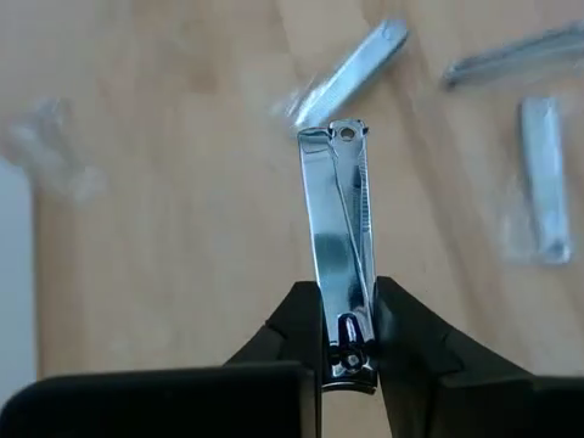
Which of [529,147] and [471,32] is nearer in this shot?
[529,147]

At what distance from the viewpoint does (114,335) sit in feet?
0.672

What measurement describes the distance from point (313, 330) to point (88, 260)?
18.3 cm

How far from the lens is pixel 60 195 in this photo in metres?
0.230

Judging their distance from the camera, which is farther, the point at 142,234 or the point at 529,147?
the point at 142,234

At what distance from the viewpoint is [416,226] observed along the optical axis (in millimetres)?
193

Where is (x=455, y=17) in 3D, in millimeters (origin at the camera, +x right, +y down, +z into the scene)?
(93, -115, 220)

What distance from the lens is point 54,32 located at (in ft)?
0.862

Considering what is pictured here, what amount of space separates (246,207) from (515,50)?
0.553ft

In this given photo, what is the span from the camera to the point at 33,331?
21.2 cm

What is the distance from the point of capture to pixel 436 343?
0.221ft

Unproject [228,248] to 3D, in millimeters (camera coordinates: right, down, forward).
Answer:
(-33, 15, 206)

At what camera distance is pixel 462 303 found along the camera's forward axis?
0.181 meters

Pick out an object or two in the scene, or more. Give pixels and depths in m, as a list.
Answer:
- polished metal nail clipper [337, 243]: 0.100 m
- packets [543, 179]: 0.181 m

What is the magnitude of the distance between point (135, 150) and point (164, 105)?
0.032 m

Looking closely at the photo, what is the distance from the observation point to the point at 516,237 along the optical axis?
0.599ft

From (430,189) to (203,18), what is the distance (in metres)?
0.173

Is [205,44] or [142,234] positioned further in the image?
[205,44]
